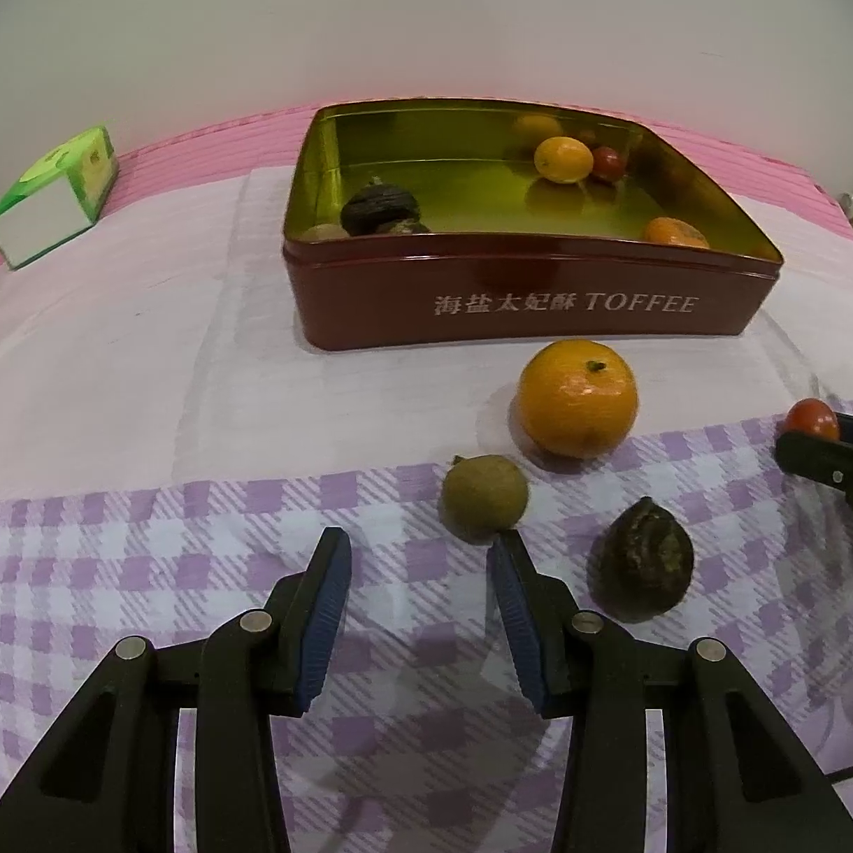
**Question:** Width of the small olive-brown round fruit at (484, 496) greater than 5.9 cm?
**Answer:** no

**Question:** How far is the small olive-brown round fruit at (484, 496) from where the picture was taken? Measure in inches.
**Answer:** 4.6 in, roughly.

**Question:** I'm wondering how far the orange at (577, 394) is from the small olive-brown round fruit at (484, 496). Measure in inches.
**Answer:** Straight line: 1.6 in.

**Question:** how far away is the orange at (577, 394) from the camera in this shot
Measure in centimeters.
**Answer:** The depth is 12.3 cm.

